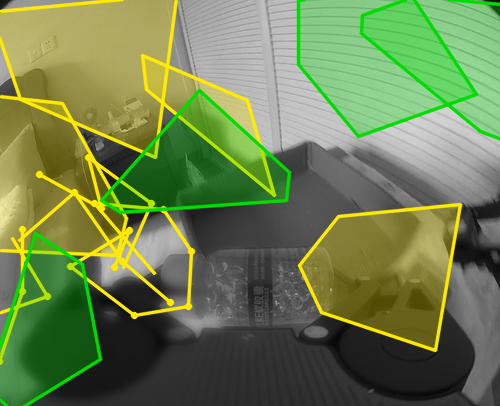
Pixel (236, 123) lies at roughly 112.6 centimetres from the camera.
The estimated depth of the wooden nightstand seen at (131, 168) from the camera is 99.0 centimetres.
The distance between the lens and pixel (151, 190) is 112.1 centimetres.
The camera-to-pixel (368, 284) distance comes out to 9.1 centimetres.
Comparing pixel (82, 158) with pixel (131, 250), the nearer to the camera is pixel (131, 250).
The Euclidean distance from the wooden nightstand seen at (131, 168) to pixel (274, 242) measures 91.4 centimetres.
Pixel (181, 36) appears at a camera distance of 106.4 centimetres.
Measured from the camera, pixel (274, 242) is 32.8 centimetres away.
